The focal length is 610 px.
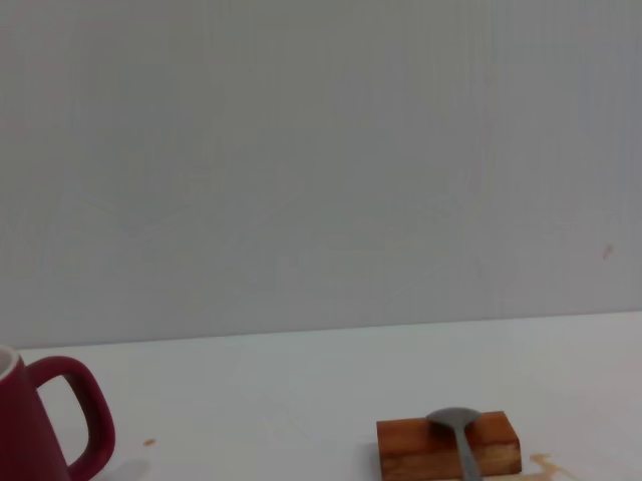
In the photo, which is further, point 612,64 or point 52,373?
point 612,64

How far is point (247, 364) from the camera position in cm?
42.2

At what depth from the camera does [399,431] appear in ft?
0.896

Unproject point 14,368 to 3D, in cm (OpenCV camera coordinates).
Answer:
(-10.7, 4.3, 21.0)

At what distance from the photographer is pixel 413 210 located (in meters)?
0.436

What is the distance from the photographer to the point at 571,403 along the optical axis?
324 mm

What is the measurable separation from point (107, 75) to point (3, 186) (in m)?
0.120

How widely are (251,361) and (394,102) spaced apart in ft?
0.669

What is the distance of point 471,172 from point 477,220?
0.035 meters

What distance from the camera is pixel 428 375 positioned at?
0.374m

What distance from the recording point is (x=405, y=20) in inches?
15.52

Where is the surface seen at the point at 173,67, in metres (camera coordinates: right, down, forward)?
(-0.105, -0.118, 0.413)

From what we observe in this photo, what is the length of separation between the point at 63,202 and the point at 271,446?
0.255 metres

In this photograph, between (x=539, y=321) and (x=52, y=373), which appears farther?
(x=539, y=321)

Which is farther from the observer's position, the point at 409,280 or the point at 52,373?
the point at 409,280

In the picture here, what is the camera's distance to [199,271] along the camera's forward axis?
1.518ft

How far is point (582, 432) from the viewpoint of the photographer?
29.6 centimetres

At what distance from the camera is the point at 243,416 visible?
0.348 m

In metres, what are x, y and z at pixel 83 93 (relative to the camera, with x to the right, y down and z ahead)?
(-0.168, -0.102, 0.422)

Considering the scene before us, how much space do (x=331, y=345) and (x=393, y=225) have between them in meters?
0.098

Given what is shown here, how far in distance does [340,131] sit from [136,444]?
235 millimetres
